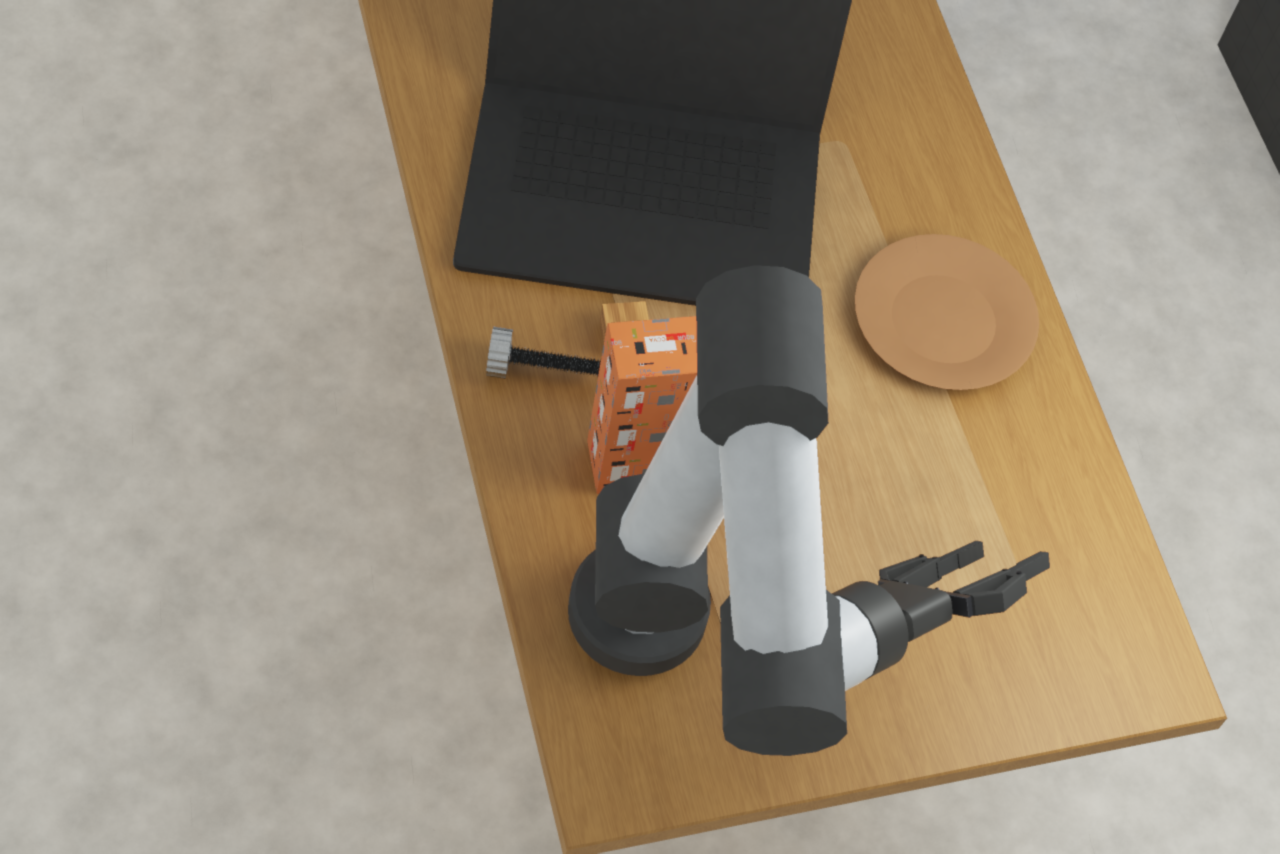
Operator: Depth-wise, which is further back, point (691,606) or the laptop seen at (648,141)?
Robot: the laptop seen at (648,141)
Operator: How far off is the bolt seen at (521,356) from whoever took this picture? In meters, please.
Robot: 2.13 m
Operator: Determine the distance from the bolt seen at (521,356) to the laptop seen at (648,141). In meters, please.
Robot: 0.31 m
